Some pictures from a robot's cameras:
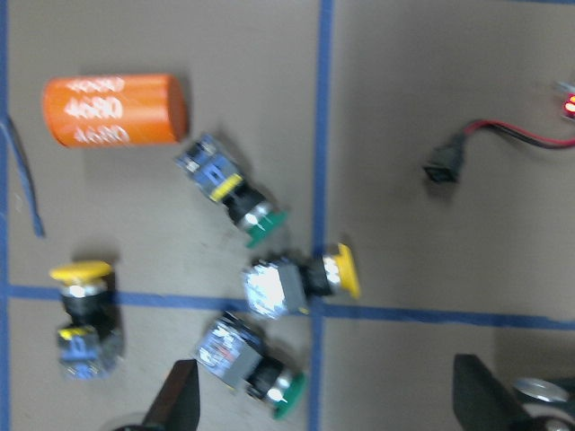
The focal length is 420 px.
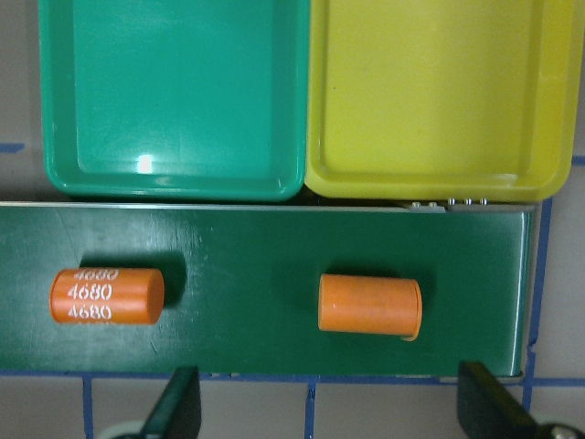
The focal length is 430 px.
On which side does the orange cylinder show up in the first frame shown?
Left
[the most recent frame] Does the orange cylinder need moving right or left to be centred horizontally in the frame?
Right
